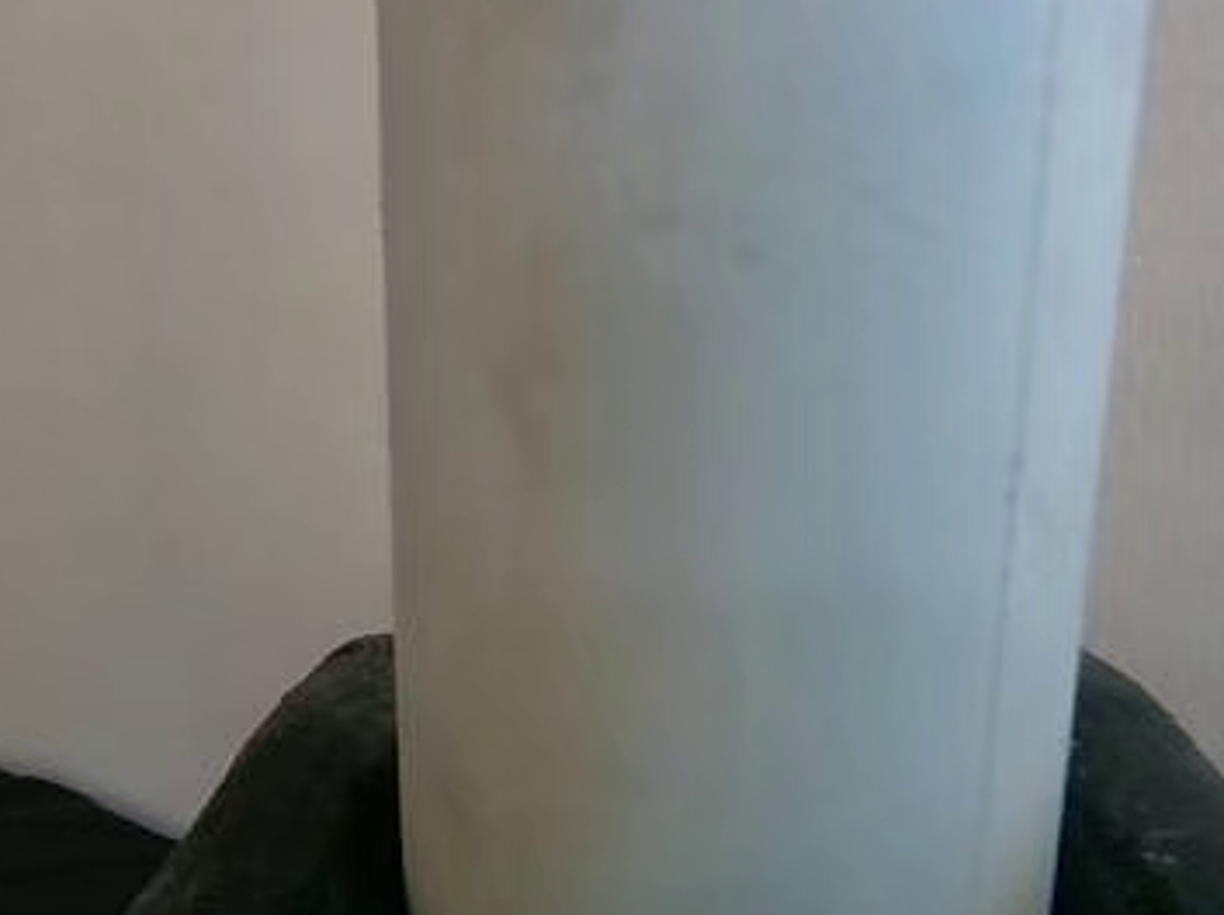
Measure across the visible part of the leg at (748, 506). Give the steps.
True size ≈ 3.2 cm
Edge pixels: (393, 506), (1093, 506)
Size in the image = 1093 - 393 = 700 px
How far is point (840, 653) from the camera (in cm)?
5.8
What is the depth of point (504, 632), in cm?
6.1
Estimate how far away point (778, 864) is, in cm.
5.9
